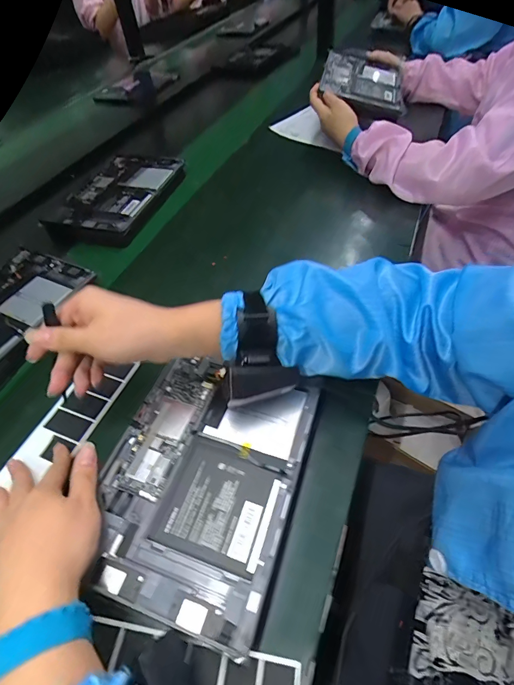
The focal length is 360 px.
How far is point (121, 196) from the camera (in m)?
0.647
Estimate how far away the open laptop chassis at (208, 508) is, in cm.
33.4
